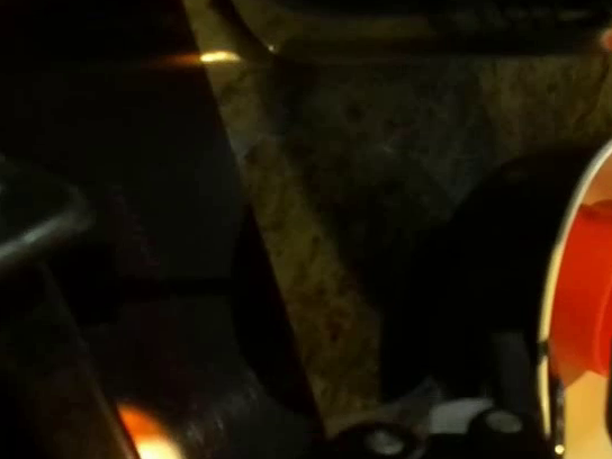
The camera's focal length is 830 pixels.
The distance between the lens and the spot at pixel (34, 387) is 14.3 cm.
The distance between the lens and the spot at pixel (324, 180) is 23.1 cm.
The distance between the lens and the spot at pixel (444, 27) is 17.0 cm.
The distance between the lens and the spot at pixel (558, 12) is 15.0 cm.
